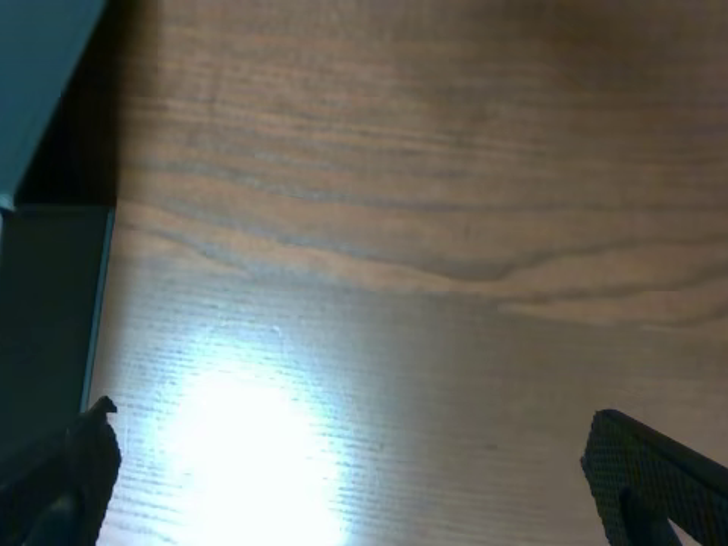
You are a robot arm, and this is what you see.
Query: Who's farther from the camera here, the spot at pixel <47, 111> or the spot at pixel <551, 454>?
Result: The spot at pixel <551, 454>.
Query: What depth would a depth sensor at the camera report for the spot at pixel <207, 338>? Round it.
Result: 28 cm.
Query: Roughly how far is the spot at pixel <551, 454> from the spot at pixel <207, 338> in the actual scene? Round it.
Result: 21 cm.
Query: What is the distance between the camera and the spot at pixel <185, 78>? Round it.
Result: 26 cm.
